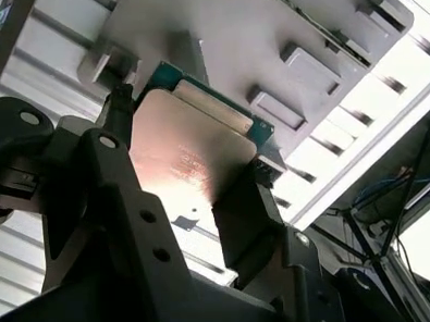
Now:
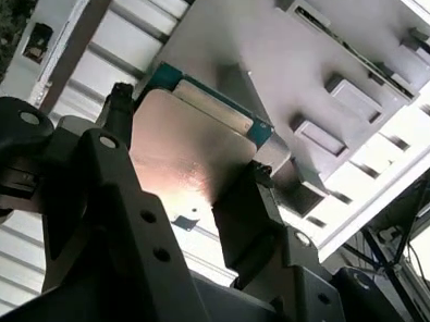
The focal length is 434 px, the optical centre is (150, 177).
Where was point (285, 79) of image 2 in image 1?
[239, 48]
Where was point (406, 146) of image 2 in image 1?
[370, 121]
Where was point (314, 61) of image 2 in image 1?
[267, 28]
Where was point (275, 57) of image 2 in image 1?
[227, 24]
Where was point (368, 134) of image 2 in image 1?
[328, 107]
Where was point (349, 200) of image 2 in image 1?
[313, 179]
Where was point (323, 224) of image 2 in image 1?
[288, 204]
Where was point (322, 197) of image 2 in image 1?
[281, 172]
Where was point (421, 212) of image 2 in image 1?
[409, 204]
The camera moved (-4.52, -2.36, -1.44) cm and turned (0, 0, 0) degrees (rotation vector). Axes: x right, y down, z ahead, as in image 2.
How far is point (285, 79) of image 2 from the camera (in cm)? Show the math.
Same point in image 1: (239, 48)
Lens distortion: small
Without the rotation = (239, 48) rotated by (0, 0, 0) degrees = (239, 48)
Shift in x = 239 - 285 = -46 px
Pixels from centre = 239 - 150 = 89 px
Depth = (focal length × move right - pixels from centre × move ahead) / shift = (434 × (-4.52) - 89 × (-1.44)) / (-46) = (-1961.68 - (-128.16)) / (-46) = -1833.52 / (-46) = 39.9 cm
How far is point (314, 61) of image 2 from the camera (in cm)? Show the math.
Same point in image 1: (267, 28)
Lens distortion: small
Without the rotation = (267, 28) rotated by (0, 0, 0) degrees = (267, 28)
Shift in x = 267 - 314 = -47 px
Pixels from centre = 267 - 150 = 117 px
Depth = (focal length × move right - pixels from centre × move ahead) / shift = (434 × (-4.52) - 117 × (-1.44)) / (-47) = (-1961.68 - (-168.48)) / (-47) = -1793.2 / (-47) = 38.2 cm
